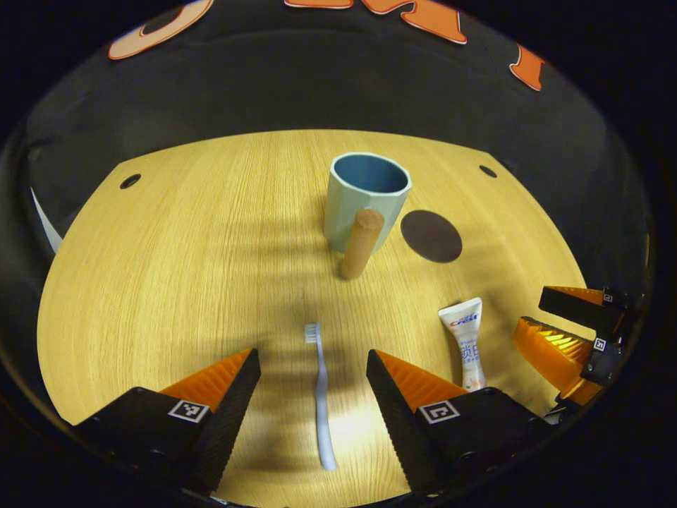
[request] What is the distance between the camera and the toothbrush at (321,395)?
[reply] Roughly 15.4 cm.
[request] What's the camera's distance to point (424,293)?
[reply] The camera is 22.7 cm from point (424,293).
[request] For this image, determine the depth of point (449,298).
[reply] I'd estimate 22.7 cm.
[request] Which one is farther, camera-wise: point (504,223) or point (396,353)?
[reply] Point (504,223) is further away.
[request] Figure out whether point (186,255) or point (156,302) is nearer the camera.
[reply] Point (156,302) is closest.
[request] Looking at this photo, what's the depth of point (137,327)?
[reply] I'd estimate 15.3 cm.
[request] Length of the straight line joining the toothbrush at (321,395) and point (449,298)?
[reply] approx 17.3 cm
